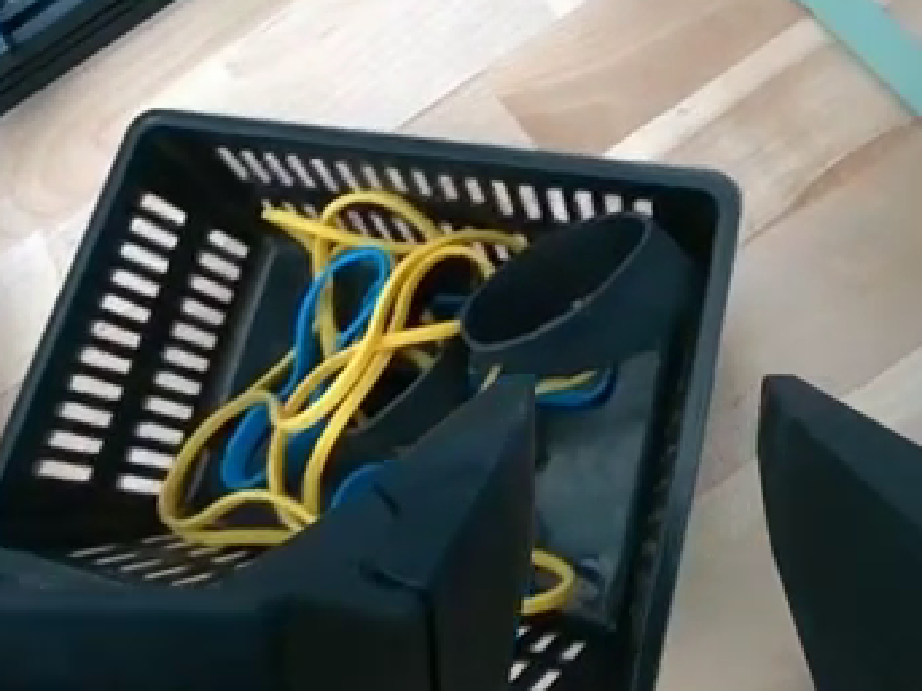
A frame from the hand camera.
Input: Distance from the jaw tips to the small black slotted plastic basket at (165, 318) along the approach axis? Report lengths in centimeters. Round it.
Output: Looks like 11 centimeters.
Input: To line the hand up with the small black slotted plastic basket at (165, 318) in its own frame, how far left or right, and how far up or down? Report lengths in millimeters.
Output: Move 116 millimeters to the left and 37 millimeters down.
